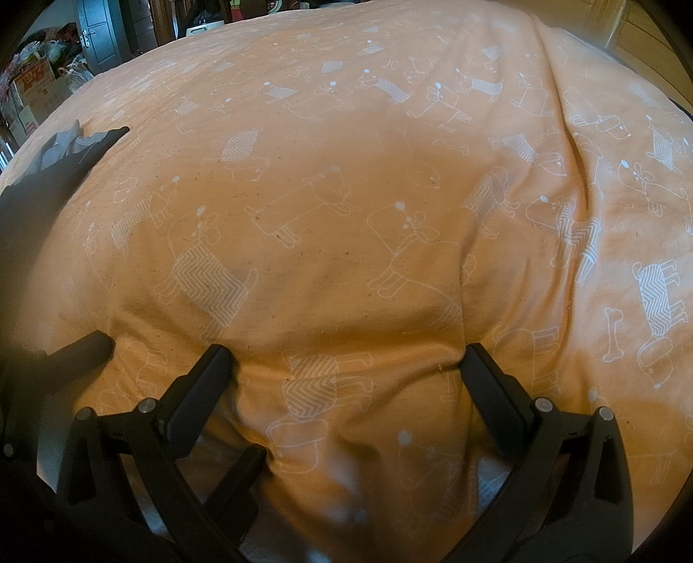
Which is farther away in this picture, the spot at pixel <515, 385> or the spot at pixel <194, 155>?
spot at pixel <194, 155>

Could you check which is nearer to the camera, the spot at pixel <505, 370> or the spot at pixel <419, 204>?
spot at pixel <505, 370>

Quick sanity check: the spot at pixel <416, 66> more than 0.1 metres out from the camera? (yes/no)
Yes

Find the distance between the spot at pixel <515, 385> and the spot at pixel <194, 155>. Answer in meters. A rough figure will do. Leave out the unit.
0.28

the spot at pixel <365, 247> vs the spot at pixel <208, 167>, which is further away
spot at pixel <208, 167>

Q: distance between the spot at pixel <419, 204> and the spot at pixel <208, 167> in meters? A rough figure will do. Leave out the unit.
0.17

